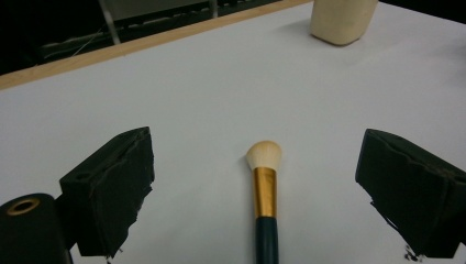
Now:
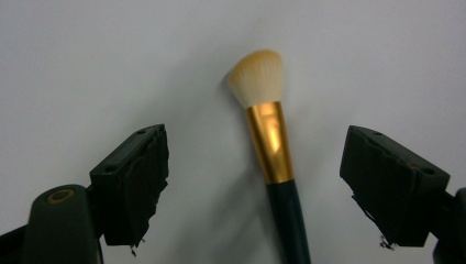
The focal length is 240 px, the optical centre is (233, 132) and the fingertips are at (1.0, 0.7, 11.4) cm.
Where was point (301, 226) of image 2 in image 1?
[276, 255]
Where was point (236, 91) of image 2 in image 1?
[250, 158]
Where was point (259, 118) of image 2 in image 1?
[260, 174]
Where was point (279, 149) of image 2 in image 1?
[269, 195]
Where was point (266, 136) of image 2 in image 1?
[262, 186]
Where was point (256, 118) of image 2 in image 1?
[258, 174]
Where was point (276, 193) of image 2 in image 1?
[260, 224]
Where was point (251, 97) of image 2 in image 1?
[258, 161]
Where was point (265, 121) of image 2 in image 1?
[264, 177]
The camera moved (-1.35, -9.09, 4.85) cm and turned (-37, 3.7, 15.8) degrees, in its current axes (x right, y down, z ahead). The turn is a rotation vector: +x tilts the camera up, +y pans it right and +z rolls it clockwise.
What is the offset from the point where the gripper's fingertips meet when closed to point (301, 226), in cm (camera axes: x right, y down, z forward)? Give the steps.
In image 1: (276, 255)
Lens distortion: small
Without the rotation = (276, 255) rotated by (37, -3.7, -15.8) degrees = (265, 79)
Disparity in y = 79 − 226 = -147 px
Pixels from centre = 79 − 132 = -53 px
Depth = (focal length × move down − pixels from centre × move ahead) ÷ disparity = (240 × (-9.09) − (-53) × 4.85) ÷ (-147) = (-2181.6 − (-257.05)) ÷ (-147) = -1924.55 ÷ (-147) = 13.1 cm
Right of the camera = (x − centre x) × depth ÷ focal length = (301 − 233) × 13.1 ÷ 240 = 3.7 cm
Down from the camera = (y − centre y) × depth ÷ focal length = (226 − 132) × 13.1 ÷ 240 = 5.1 cm
Offset = (right, down, depth) − fingertips = (3.7, 5.1, 13.1) − (1.0, 0.7, 11.4) = (2.7, 4.4, 1.7) cm
Is that point where the fingertips would close? no
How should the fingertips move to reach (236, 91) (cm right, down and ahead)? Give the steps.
In image 1: (250, 158)
Lens distortion: small
Without the rotation = (250, 158) rotated by (37, -3.7, -15.8) degrees = (219, -13)
Disparity in y = -13 − 91 = -104 px
Pixels from centre = -13 − 132 = -145 px
Depth = (focal length × move down − pixels from centre × move ahead) ÷ disparity = (240 × (-9.09) − (-145) × 4.85) ÷ (-104) = (-2181.6 − (-703.25)) ÷ (-104) = -1478.35 ÷ (-104) = 14.2 cm
Right of the camera = (x − centre x) × depth ÷ focal length = (236 − 233) × 14.2 ÷ 240 = 0.2 cm
Down from the camera = (y − centre y) × depth ÷ focal length = (91 − 132) × 14.2 ÷ 240 = -2.4 cm
Offset = (right, down, depth) − fingertips = (0.2, -2.4, 14.2) − (1.0, 0.7, 11.4) = (-0.8, -3.1, 2.8) cm
Is that point where the fingertips would close? no
